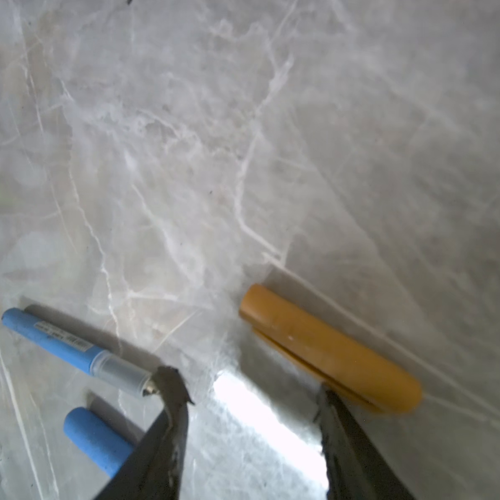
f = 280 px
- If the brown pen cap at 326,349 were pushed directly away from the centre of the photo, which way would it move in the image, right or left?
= right
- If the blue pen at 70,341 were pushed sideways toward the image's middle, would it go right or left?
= right
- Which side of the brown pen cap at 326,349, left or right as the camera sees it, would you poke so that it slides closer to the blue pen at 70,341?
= right
